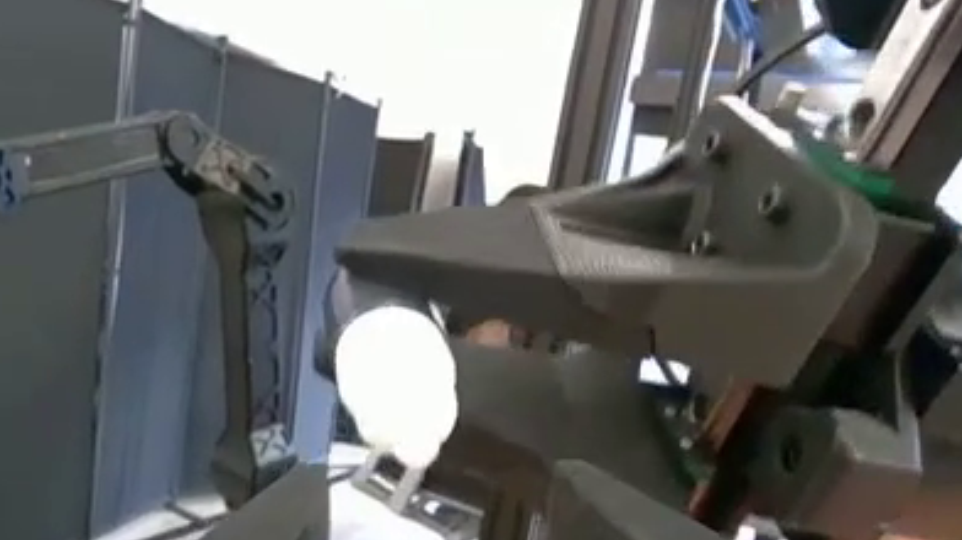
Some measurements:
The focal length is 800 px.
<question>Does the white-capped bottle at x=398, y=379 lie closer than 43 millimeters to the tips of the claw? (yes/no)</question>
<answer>yes</answer>
